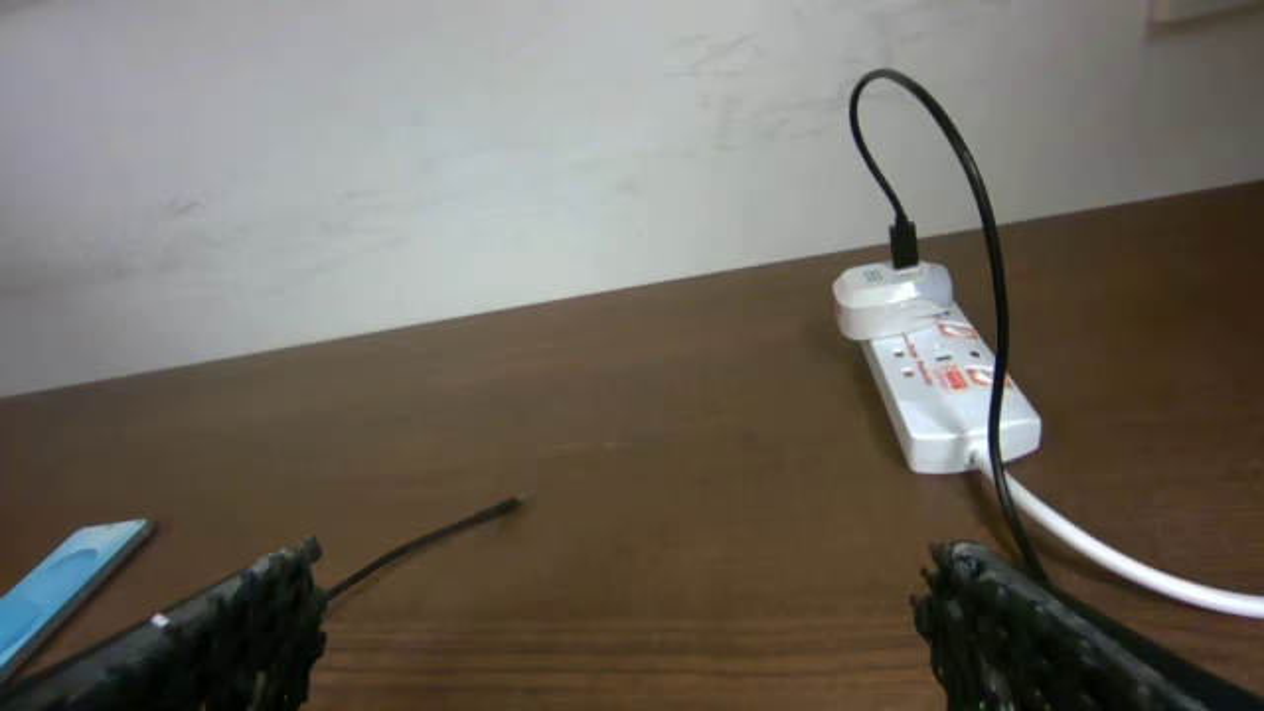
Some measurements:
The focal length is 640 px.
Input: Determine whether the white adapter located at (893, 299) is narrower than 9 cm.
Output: yes
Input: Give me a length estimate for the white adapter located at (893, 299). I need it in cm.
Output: 7.0
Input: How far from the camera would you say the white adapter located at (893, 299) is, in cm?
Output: 39.3
